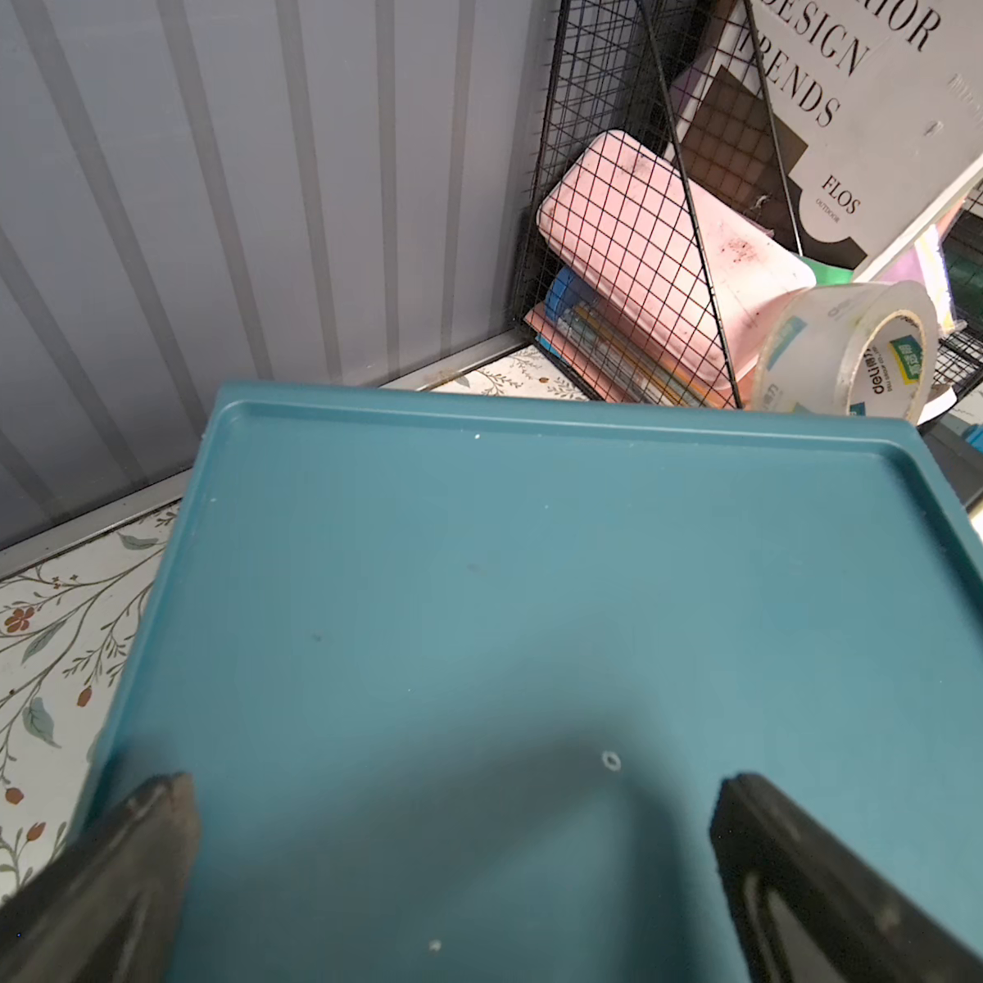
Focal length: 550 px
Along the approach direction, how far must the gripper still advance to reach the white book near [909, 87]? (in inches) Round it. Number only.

11

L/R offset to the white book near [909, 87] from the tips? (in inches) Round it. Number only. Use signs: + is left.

-9

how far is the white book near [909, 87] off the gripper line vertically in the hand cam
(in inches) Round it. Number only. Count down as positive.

-5

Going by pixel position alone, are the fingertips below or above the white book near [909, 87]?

below

